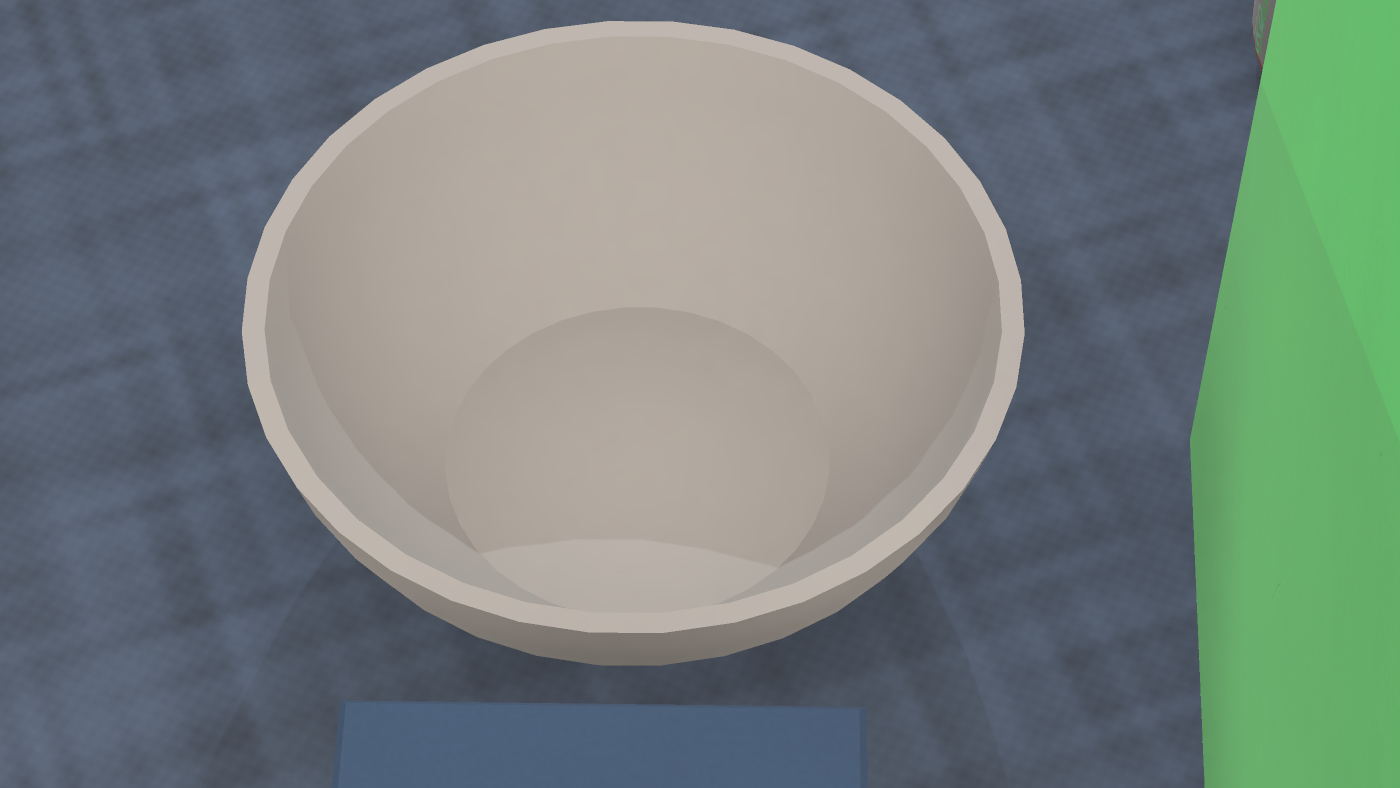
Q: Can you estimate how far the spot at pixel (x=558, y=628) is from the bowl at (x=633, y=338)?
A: approx. 80 millimeters
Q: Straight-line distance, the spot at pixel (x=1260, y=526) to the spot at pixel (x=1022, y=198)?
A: approx. 116 millimeters
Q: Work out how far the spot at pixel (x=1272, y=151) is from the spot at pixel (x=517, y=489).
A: approx. 122 millimeters
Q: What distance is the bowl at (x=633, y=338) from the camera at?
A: approx. 487 millimeters
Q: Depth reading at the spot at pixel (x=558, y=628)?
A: approx. 416 millimeters
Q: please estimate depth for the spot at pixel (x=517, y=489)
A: approx. 470 millimeters
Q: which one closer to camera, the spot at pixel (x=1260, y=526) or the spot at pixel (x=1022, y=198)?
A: the spot at pixel (x=1260, y=526)
